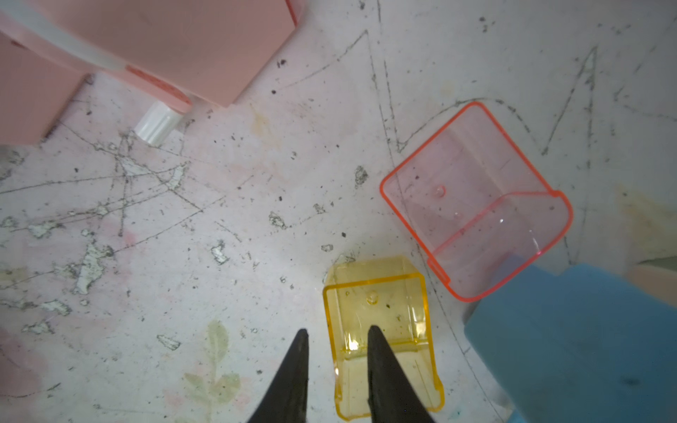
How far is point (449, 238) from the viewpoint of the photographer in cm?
12.7

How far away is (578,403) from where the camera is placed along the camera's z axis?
71mm

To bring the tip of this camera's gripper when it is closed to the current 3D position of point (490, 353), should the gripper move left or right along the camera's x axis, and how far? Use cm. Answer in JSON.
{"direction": "right", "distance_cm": 6.9}

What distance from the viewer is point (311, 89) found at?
121 mm

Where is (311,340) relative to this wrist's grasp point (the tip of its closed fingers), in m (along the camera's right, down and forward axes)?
(-0.014, 0.022, 0.044)

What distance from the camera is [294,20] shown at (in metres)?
0.107

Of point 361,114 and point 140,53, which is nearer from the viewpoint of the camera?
point 140,53

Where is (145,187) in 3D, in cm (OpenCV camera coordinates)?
(-10.5, -1.0, 13.2)

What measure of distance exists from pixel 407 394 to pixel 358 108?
0.110 m

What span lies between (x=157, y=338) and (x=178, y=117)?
0.404ft

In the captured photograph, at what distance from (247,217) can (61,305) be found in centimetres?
12.9

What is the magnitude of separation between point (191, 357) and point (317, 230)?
10.8 centimetres

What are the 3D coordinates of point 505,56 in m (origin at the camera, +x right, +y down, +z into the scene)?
(0.083, -0.068, 0.115)

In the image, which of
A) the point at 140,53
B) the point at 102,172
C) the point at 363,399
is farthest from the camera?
the point at 102,172

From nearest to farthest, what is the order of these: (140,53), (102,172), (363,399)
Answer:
(140,53) < (363,399) < (102,172)

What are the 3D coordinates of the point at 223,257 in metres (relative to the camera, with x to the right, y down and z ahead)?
(-0.063, 0.027, 0.135)

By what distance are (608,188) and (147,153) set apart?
0.242m

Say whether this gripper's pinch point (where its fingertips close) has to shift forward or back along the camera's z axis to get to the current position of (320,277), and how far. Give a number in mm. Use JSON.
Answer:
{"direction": "forward", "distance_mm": 39}

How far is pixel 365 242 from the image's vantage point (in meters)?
0.130

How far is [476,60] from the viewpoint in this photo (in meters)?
0.115

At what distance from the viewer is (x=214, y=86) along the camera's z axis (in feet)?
0.330

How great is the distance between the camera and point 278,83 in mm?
121

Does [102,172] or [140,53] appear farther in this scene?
[102,172]

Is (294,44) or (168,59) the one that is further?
(294,44)

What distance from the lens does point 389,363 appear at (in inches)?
2.93

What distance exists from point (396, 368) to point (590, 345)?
0.062 m

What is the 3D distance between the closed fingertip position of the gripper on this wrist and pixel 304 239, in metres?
0.052
